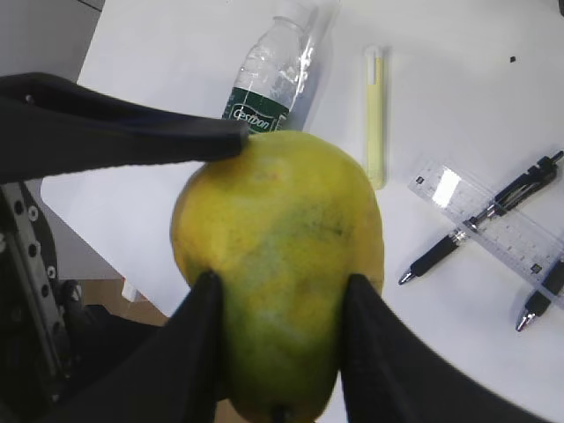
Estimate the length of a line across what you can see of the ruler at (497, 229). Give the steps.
Actual size: about 3.3 cm
Endpoints: (484, 248), (513, 210)
Size in pixels = sqrt((513 - 484)^2 + (248 - 210)^2) = 48 px
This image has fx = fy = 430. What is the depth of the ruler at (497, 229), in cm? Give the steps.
Depth = focal length * actual size / size in pixels = 430 * 3.3 / 48 = 29.6 cm
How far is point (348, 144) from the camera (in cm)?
39.9
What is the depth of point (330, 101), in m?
0.417
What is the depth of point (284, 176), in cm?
10.9
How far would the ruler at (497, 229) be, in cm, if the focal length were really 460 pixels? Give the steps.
Depth = focal length * actual size / size in pixels = 460 * 3.3 / 48 = 31.6 cm
